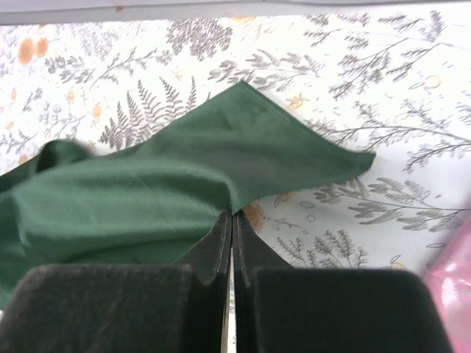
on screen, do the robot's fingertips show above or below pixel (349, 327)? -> above
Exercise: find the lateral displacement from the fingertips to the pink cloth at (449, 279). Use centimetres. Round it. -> right 13 cm
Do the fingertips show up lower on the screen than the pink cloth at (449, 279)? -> no
